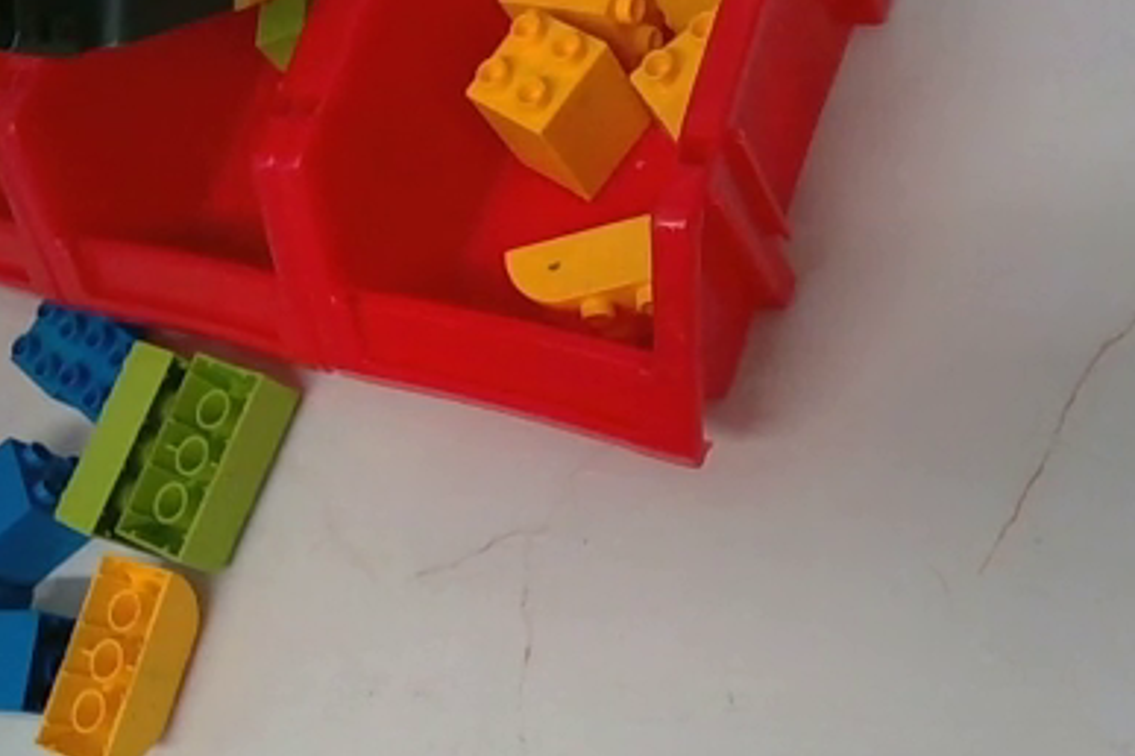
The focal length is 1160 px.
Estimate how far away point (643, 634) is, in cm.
30.6
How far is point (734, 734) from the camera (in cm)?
28.9
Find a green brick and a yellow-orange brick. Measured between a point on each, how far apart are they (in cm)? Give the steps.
Green brick: pixel (180, 452), depth ≈ 36.4 cm
Yellow-orange brick: pixel (121, 663), depth ≈ 35.0 cm
Offset across the image ≈ 6.6 cm
Depth offset = 36.4 - 35.0 = 1.4 cm
Distance = √(offset across the image² + depth offset²) = √(6.6² + 1.4²) = 6.7 cm
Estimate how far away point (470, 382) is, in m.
0.311
